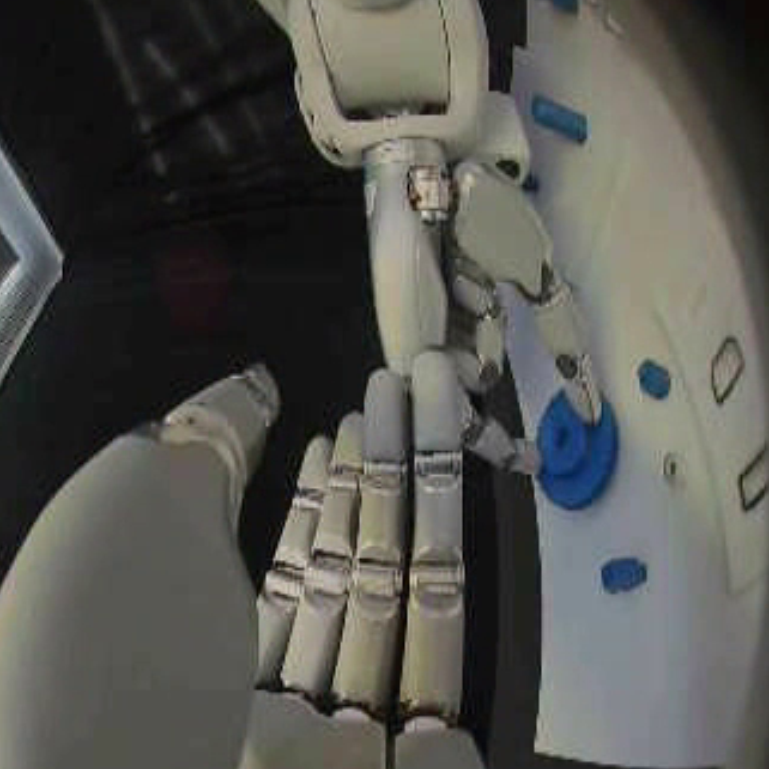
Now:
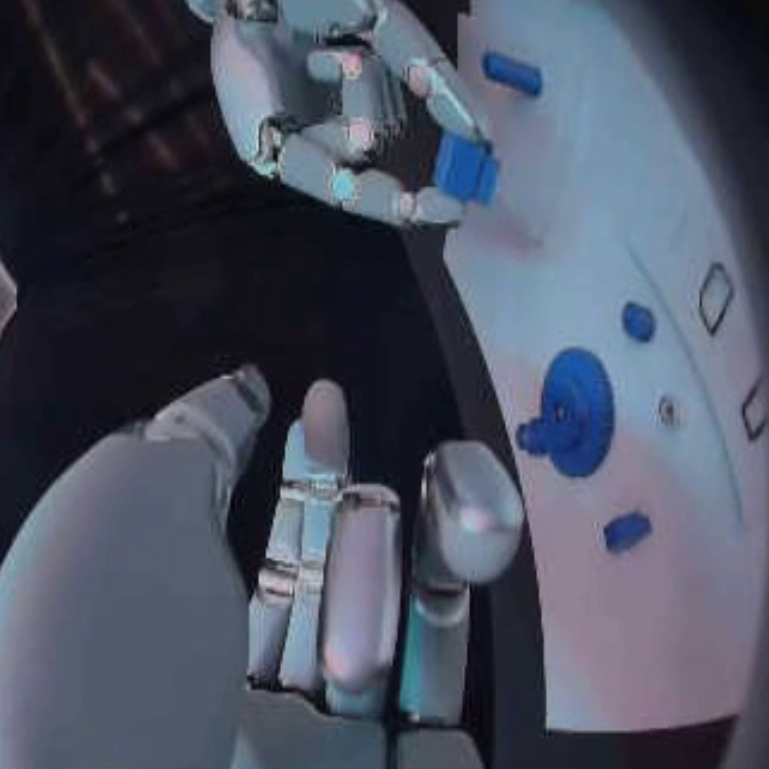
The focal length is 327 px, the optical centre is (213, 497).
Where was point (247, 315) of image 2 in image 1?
[289, 308]
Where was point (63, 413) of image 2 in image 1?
[102, 384]
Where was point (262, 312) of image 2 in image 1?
[303, 308]
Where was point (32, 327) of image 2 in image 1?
[76, 297]
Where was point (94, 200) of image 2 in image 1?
[143, 179]
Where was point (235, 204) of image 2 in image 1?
[284, 197]
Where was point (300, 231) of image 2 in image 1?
[347, 230]
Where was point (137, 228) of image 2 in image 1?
[185, 211]
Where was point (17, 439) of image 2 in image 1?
[56, 405]
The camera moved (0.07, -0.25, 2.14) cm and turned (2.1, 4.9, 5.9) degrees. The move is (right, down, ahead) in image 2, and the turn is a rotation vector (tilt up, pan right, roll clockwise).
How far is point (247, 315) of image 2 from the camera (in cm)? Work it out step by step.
In image 1: (289, 308)
Lens distortion: too large to triangulate
Depth by eye ~ 86.0 cm
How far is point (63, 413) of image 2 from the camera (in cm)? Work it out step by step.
In image 1: (102, 384)
Lens distortion: too large to triangulate
Depth by eye ~ 90.2 cm
